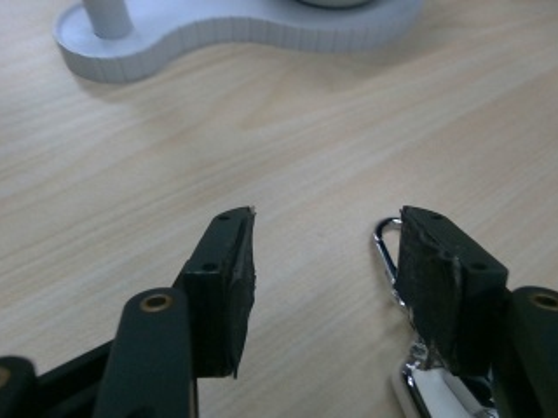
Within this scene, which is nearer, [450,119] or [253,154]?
[253,154]

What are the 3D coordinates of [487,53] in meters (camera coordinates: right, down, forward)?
(0.135, -0.101, 0.238)

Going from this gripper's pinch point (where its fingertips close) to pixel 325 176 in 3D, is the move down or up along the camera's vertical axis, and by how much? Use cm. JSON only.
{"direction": "up", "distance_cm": 2.3}

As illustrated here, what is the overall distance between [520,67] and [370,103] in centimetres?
11.3

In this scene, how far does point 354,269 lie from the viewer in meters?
0.153

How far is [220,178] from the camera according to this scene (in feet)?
0.566

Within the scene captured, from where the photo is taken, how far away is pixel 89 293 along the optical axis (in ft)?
0.461

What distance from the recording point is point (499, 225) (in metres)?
0.169

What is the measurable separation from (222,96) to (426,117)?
111 millimetres

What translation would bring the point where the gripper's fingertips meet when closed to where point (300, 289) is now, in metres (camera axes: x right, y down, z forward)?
(-0.006, 0.024, 0.034)

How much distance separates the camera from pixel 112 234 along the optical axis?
154mm

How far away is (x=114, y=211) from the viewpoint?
16.0 cm

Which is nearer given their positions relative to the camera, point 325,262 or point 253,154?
point 325,262

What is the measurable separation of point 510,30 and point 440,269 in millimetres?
257

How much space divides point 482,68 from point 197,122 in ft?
0.581

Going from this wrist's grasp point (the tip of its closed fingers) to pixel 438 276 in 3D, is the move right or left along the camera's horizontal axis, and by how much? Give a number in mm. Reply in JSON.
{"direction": "right", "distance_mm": 19}

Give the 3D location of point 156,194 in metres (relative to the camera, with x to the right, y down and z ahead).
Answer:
(-0.053, -0.006, 0.166)

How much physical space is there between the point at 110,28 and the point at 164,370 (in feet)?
0.644

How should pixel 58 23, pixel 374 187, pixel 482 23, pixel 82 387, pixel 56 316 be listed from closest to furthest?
1. pixel 82 387
2. pixel 56 316
3. pixel 374 187
4. pixel 58 23
5. pixel 482 23

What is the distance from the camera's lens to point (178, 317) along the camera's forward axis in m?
0.063

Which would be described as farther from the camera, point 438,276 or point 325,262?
point 325,262

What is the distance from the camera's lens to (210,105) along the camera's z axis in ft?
0.646

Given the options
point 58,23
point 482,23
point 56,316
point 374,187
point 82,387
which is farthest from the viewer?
point 482,23

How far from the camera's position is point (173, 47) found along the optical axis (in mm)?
211

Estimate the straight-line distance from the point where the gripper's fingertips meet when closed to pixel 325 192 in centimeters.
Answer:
6.1

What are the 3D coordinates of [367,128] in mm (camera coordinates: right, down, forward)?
(46, -42, 196)

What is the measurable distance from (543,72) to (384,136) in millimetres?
131
